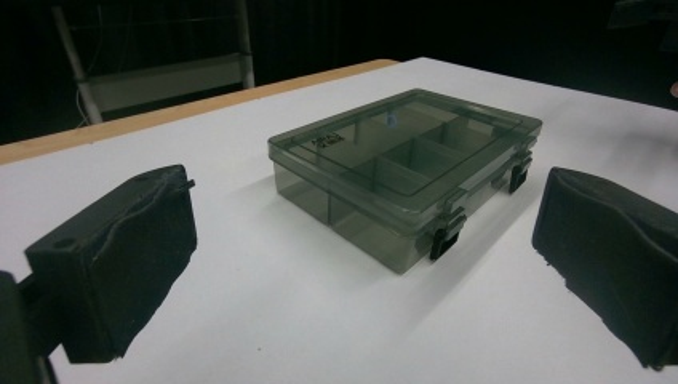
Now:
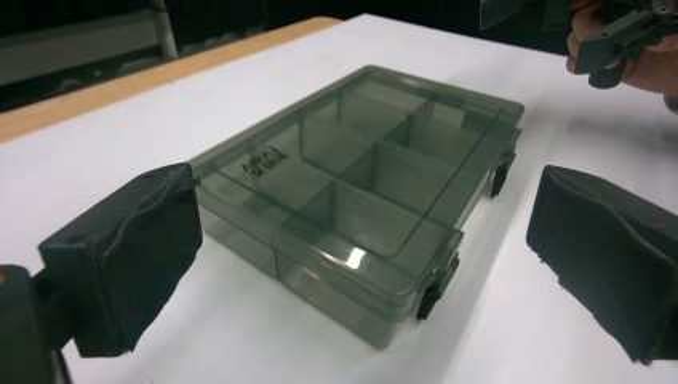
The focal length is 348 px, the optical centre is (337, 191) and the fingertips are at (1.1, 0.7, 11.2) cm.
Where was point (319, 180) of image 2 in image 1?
[366, 154]
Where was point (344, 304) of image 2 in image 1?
[375, 236]
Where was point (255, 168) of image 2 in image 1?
[320, 143]
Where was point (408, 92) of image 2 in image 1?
[446, 109]
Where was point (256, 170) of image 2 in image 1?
[321, 144]
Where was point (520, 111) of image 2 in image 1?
[537, 124]
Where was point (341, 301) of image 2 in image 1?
[373, 233]
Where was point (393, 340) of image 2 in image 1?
[409, 269]
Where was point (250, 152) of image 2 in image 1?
[318, 134]
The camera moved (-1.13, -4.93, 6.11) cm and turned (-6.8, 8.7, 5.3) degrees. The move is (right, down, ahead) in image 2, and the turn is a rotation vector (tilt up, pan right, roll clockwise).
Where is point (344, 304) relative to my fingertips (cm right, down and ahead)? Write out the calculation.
In image 1: (375, 236)
Lens distortion: small
Corrected for the turn = (375, 236) rotated by (6.8, -8.7, -5.3) degrees = (324, 193)
Disparity in y = 193 - 304 = -111 px
Pixels from centre = 193 - 191 = 2 px
Depth = (focal length * move down - pixels from centre * move ahead) / disparity = (348 * (-4.93) - 2 * 6.11) / (-111) = (-1715.64 - 12.22) / (-111) = -1727.86 / (-111) = 15.6 cm
Right of the camera = (x - centre x) * depth / focal length = (344 - 337) * 15.6 / 348 = 0.3 cm
Down from the camera = (y - centre y) * depth / focal length = (304 - 191) * 15.6 / 348 = 5.1 cm
From the fingertips = (right, down, depth) - fingertips = (0.3, 5.1, 15.6) - (1.1, 0.7, 11.2) = (-0.8, 4.4, 4.4) cm
Between the fingers? no
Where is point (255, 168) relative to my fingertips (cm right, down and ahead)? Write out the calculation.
In image 1: (320, 143)
Lens distortion: small
Corrected for the turn = (320, 143) rotated by (6.8, -8.7, -5.3) degrees = (259, 103)
Disparity in y = 103 - 168 = -65 px
Pixels from centre = 103 - 191 = -88 px
Depth = (focal length * move down - pixels from centre * move ahead) / disparity = (348 * (-4.93) - (-88) * 6.11) / (-65) = (-1715.64 - (-537.68)) / (-65) = -1177.96 / (-65) = 18.1 cm
Right of the camera = (x - centre x) * depth / focal length = (255 - 337) * 18.1 / 348 = -4.3 cm
Down from the camera = (y - centre y) * depth / focal length = (168 - 191) * 18.1 / 348 = -1.2 cm
From the fingertips = (right, down, depth) - fingertips = (-4.3, -1.2, 18.1) - (1.1, 0.7, 11.2) = (-5.4, -1.9, 6.9) cm
Between the fingers? no
